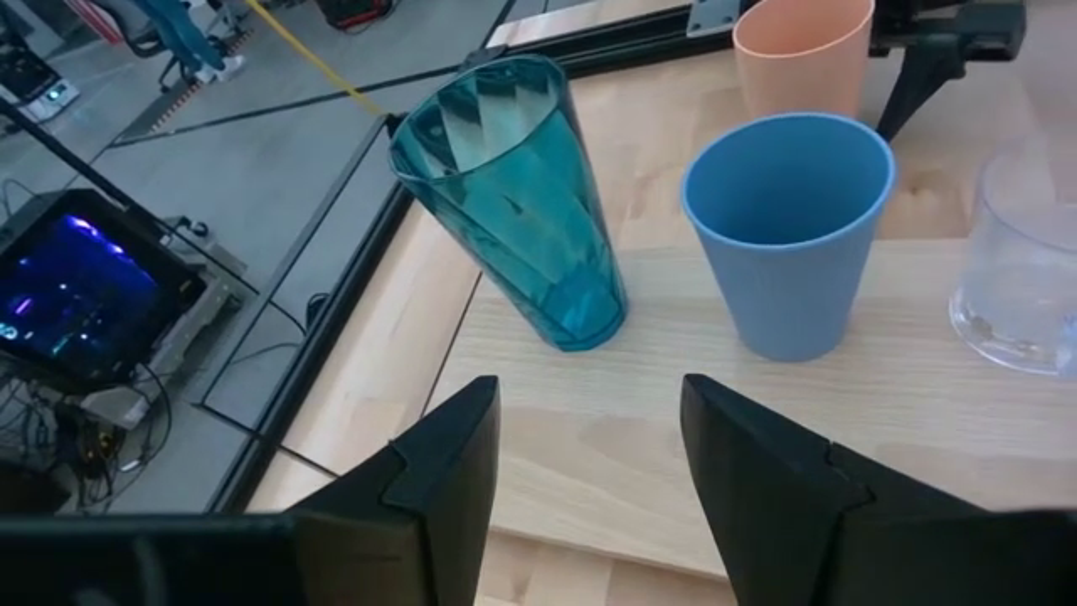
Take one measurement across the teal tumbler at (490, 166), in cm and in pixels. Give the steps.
Real span ≈ 14.6 cm
Opposite edges: (465, 72), (535, 329)
Apparent span = √((535 − 465)² + (329 − 72)²) = 266 px
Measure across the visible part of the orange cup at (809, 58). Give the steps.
Real span ≈ 7.4 cm
Opposite edges: (737, 58), (867, 58)
Apparent span = 867 − 737 = 130 px
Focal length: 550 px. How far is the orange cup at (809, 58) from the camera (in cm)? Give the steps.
Depth = focal length × real span / apparent span = 550 × 7.4 / 130 = 31.3 cm
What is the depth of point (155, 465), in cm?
175.4
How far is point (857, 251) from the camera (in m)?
0.215
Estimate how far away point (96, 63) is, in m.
4.558
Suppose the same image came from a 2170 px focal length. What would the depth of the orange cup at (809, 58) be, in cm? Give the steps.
Depth = focal length × real span / apparent span = 2170 × 7.4 / 130 = 123.5 cm
